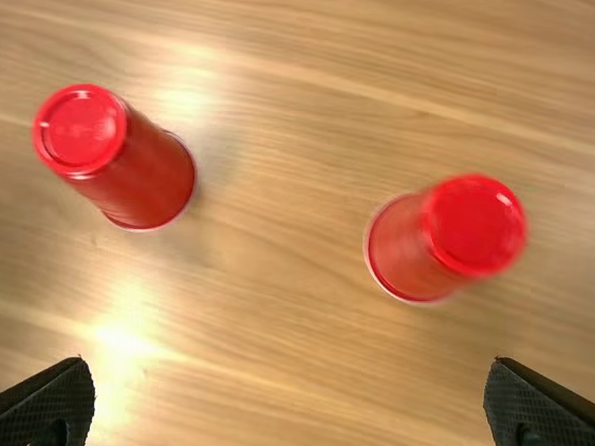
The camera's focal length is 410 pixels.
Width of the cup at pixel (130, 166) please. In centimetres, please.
6.9 centimetres

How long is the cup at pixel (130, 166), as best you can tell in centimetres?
13.3 centimetres

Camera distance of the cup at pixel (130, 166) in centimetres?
27.3 centimetres

